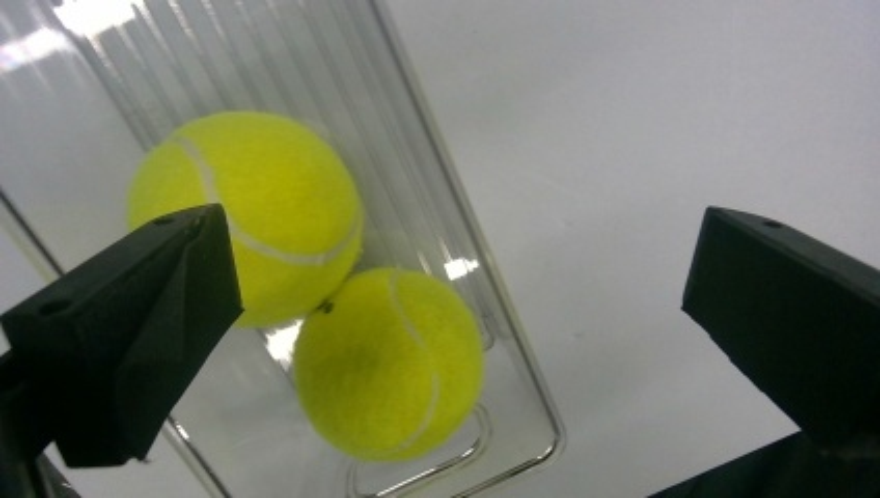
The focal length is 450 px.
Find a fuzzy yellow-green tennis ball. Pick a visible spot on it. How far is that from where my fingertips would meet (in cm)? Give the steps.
Where the fingertips would meet: at (460, 229), depth ≈ 10.8 cm
Fuzzy yellow-green tennis ball: at (389, 347), depth ≈ 13.7 cm
Forward = object depth - fingertip depth = 13.7 - 10.8 = 2.9 cm
Right of the fingertips ≈ -2.0 cm
Down from the fingertips ≈ 3.5 cm
Total distance = √(forward² + right² + down²) = √(2.9² + (-2.0)² + 3.5²) = 5.0 cm
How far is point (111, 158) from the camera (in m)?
0.166
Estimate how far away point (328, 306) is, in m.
0.147
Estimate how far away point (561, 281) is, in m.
0.204
